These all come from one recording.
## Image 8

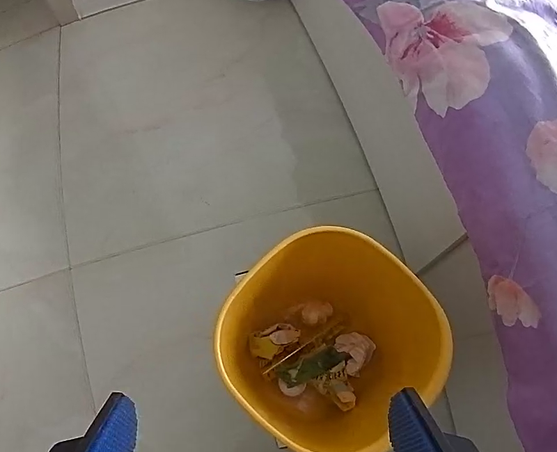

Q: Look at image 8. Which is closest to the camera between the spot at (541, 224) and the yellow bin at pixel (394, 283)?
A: The spot at (541, 224) is nearer the lens.
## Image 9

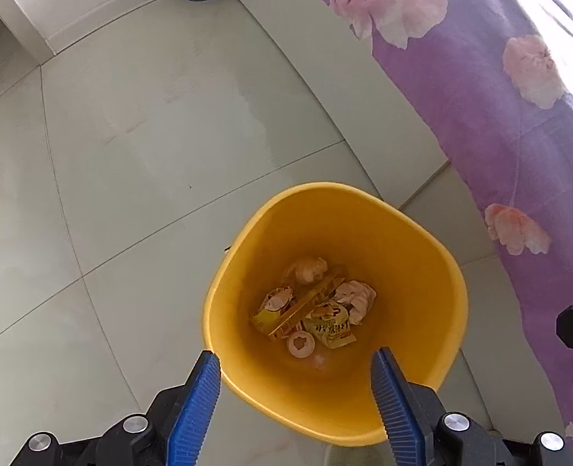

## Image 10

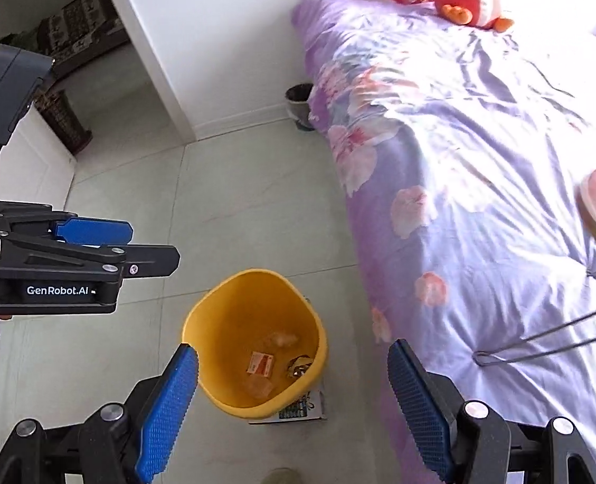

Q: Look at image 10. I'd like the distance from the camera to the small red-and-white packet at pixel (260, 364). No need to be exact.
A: It's 0.66 metres away.
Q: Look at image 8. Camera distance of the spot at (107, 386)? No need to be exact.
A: Maybe 0.72 metres.
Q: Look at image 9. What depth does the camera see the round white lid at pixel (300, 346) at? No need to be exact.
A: Roughly 0.47 metres from the viewpoint.
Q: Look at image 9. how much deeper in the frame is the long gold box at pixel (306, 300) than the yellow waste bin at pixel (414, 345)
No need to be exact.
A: That's about 0.13 metres.
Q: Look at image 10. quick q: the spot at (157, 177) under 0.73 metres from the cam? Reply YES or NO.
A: NO
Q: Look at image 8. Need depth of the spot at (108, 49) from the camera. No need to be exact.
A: Close to 1.03 metres.
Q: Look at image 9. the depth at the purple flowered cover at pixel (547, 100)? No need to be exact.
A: It's about 0.23 metres away.
